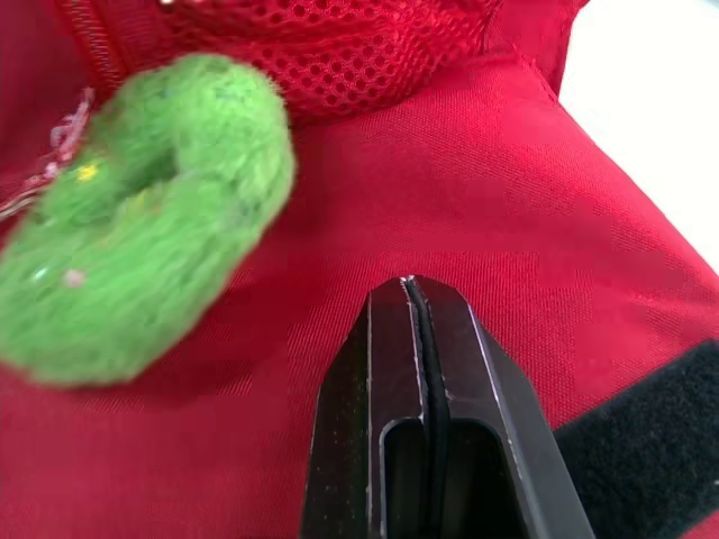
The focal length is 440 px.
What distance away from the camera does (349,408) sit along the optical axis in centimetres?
6.0

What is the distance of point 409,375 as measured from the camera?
0.063 meters

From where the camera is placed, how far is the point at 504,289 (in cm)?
10.2

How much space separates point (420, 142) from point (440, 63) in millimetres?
31

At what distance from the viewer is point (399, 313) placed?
0.075m

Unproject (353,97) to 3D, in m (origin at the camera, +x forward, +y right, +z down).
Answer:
(0.120, -0.002, -0.048)

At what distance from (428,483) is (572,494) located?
0.018 meters

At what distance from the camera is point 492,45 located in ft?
0.448

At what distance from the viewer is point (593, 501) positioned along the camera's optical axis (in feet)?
0.249

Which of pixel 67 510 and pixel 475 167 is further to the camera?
pixel 475 167

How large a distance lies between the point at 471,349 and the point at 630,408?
0.145 ft

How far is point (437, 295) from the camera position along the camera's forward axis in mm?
80

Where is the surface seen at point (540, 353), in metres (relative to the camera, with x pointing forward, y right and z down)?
(0.093, 0.039, 0.018)

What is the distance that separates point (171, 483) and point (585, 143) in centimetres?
13.1

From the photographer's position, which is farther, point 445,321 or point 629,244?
point 629,244

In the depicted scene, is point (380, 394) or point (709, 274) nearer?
point (380, 394)

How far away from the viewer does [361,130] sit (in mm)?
121
